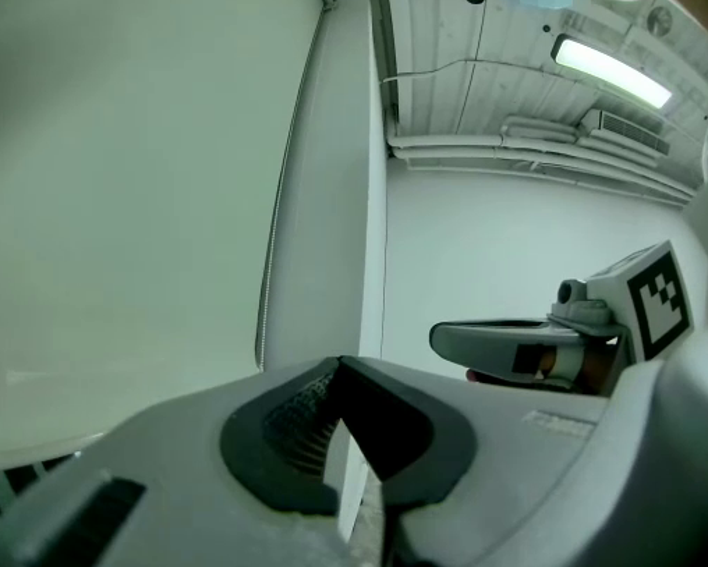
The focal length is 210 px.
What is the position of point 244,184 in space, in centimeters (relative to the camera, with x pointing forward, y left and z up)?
(31.7, 19.4, 17.5)

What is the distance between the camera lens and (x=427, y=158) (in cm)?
171.7

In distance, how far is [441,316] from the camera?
1.731m

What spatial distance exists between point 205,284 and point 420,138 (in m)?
1.782

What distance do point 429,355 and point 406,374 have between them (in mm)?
1837

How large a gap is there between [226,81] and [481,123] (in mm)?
2156

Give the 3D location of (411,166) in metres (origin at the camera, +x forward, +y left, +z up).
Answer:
(1.768, -0.564, 1.081)

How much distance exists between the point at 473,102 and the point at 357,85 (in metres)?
1.590

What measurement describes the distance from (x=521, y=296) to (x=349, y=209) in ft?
6.361

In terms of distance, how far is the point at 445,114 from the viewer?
56.71 inches

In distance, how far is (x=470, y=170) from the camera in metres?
1.682

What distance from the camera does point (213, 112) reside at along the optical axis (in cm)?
20.7

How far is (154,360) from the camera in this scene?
0.603 ft

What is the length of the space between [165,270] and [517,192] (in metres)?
2.474

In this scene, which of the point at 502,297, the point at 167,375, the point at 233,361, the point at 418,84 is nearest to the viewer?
the point at 167,375

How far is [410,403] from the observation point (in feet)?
0.231

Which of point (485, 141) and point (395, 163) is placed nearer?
point (485, 141)

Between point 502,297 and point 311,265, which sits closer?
point 311,265

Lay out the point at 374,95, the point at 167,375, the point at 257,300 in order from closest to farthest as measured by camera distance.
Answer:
the point at 167,375 → the point at 257,300 → the point at 374,95

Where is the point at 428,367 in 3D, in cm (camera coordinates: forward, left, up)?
(171.9, -63.3, -71.2)

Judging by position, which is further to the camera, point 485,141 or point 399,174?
point 399,174

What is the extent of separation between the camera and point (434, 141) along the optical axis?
55.49 inches

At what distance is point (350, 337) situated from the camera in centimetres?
39.7
